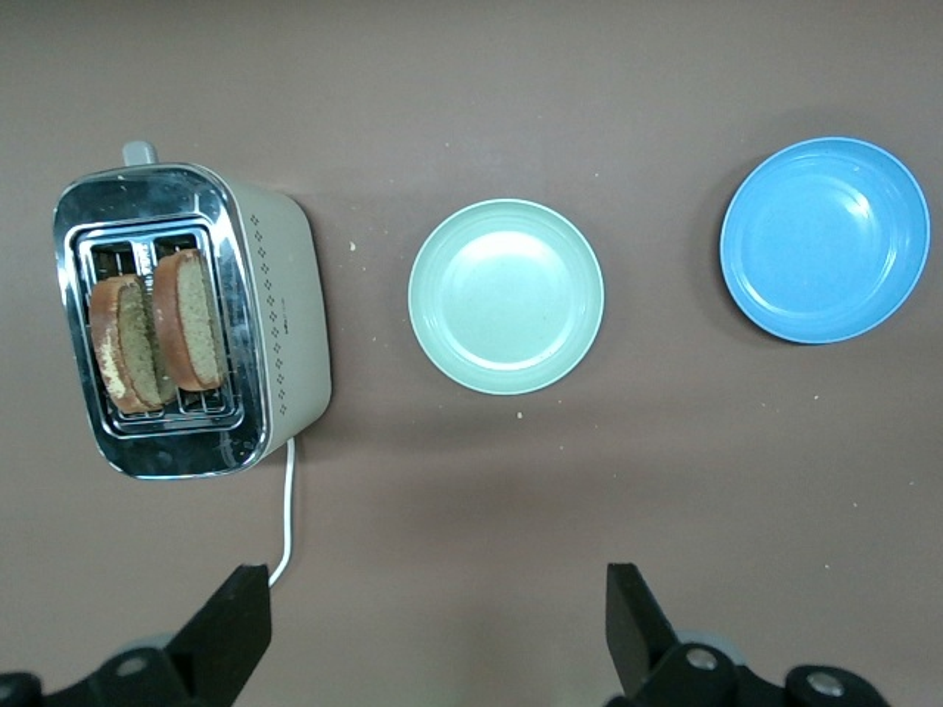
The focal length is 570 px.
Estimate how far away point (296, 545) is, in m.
0.67
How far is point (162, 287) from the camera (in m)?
0.40
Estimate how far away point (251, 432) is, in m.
0.46
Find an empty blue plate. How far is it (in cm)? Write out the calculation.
Position in the image: (824, 237)
Edge pixels: (825, 137), (825, 343)
Apparent size = 343 - 137 = 206 px
Actual size: about 19.9 cm
Depth = focal length * actual size / apparent size = 570 * 19.9 / 206 = 55.1 cm
